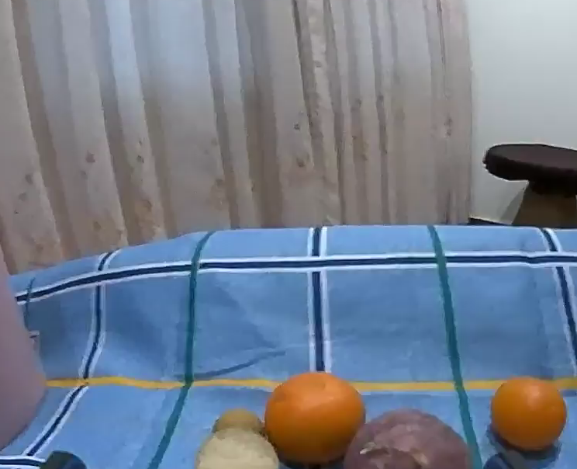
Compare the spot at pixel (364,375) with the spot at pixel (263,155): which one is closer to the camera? spot at pixel (364,375)
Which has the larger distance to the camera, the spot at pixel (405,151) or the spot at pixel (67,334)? spot at pixel (405,151)
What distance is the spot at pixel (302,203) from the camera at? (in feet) 4.5
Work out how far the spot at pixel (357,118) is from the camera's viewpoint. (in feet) 5.3
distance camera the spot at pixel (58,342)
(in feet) 1.0
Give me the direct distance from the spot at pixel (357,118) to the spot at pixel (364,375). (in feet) 4.8
